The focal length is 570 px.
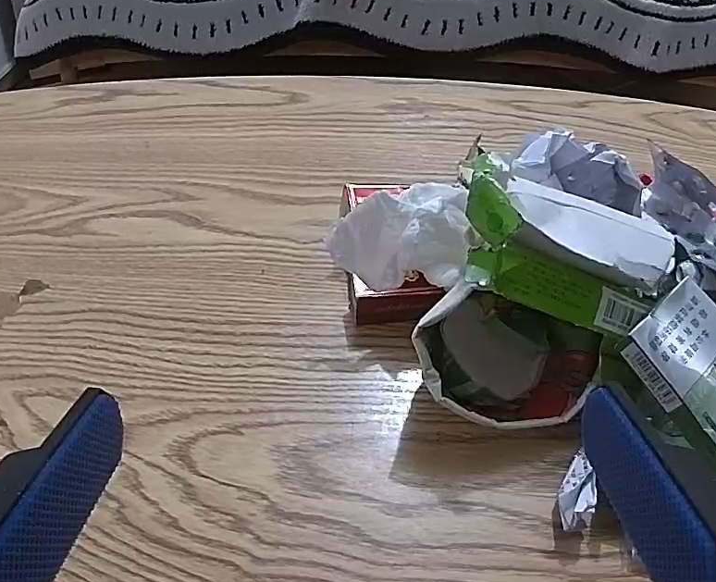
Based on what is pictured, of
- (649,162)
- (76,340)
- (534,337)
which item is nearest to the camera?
(534,337)

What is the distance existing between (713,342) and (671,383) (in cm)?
3.4

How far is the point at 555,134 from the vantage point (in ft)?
0.808

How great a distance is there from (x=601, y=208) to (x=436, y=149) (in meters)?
0.191

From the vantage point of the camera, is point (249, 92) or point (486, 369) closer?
point (486, 369)

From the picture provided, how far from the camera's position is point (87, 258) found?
1.063ft

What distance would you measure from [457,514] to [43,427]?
0.195m

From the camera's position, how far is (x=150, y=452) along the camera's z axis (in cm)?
23.8

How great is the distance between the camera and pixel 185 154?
40.3cm

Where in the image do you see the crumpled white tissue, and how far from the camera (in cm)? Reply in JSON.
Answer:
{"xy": [401, 233], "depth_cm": 25.6}

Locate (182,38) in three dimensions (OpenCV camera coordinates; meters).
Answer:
(-0.307, -0.435, 0.887)

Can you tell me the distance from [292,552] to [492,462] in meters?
0.093

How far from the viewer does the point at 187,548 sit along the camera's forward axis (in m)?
0.208

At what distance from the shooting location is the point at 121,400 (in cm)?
25.6

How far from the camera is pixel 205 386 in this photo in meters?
0.265

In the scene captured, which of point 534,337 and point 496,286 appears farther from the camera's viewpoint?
point 534,337

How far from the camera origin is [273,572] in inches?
8.00

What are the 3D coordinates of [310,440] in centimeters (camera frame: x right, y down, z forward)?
(-2.1, 6.7, 24.6)
